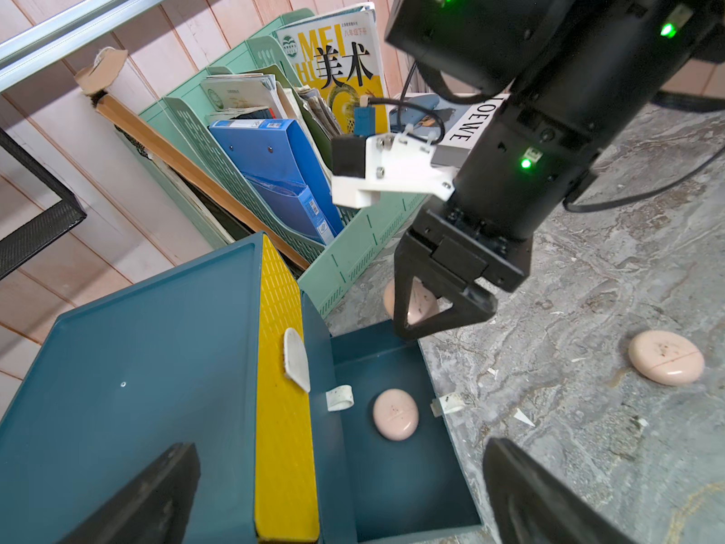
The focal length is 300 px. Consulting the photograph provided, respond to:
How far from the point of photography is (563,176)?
143mm

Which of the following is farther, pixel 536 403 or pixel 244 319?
pixel 536 403

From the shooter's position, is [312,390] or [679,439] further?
[679,439]

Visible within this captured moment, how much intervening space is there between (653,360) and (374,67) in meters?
0.449

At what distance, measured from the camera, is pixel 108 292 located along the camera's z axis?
45.0 centimetres

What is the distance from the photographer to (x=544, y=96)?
0.434ft

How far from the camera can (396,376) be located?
13.58 inches

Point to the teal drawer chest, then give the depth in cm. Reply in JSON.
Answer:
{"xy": [138, 376], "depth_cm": 18.0}

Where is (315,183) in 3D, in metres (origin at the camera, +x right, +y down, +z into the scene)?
(-0.064, -0.108, 0.397)

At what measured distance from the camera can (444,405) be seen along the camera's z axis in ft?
0.973

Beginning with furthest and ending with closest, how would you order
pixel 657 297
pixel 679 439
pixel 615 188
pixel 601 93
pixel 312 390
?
pixel 615 188
pixel 657 297
pixel 679 439
pixel 312 390
pixel 601 93

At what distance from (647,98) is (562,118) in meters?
0.027

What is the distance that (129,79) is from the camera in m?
0.397

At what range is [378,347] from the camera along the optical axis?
1.182 ft

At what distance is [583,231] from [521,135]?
0.343 metres

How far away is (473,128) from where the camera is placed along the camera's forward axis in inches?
21.54

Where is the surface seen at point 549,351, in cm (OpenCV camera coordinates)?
(19.7, 8.0, 33.7)

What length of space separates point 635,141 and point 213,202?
59.3cm
